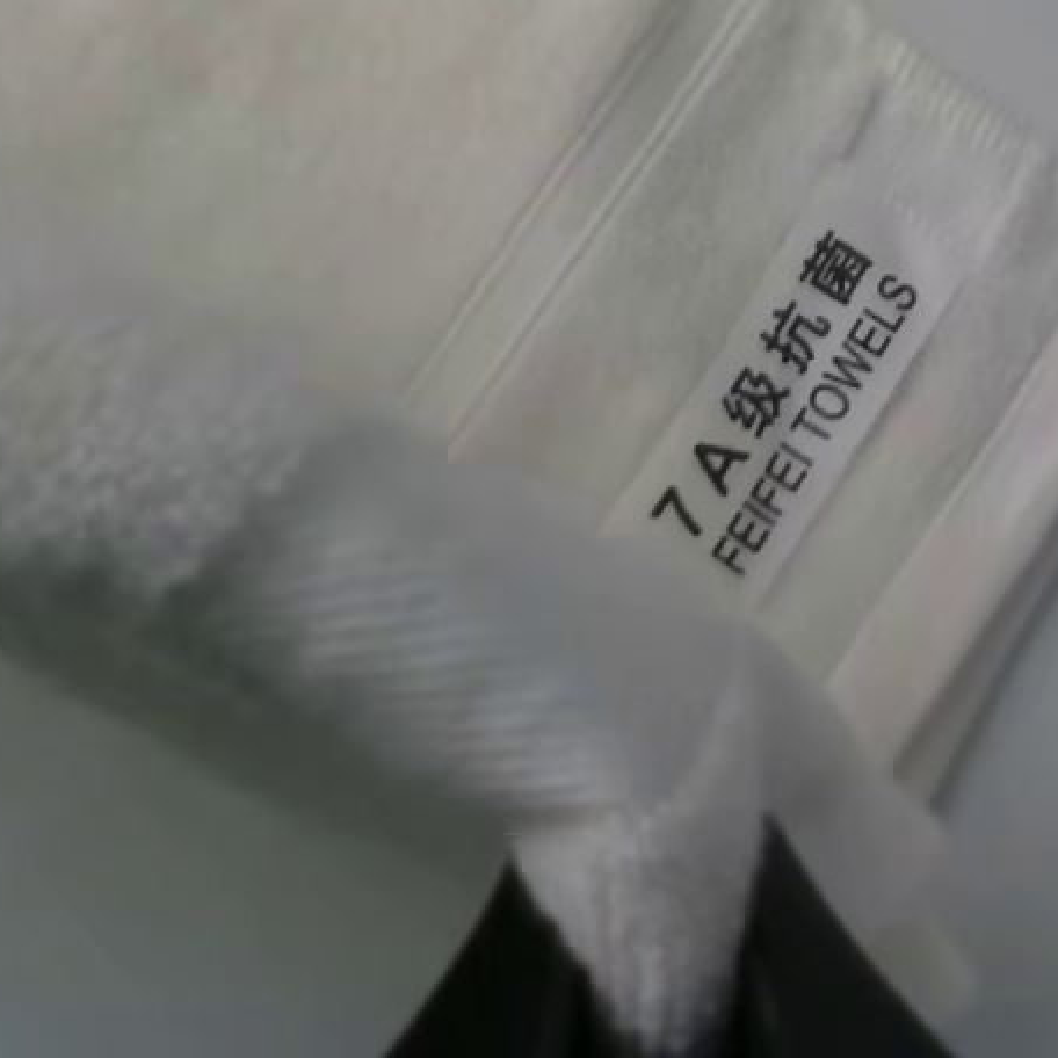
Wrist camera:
Operator: The label at (759, 444) — depth, in centimeters? A rough figure will do. Digits only.
Robot: 24
Operator: how wide would u say the label at (759, 444) is
Report lengths in centimeters. A rough figure will do. Digits only.
Robot: 3
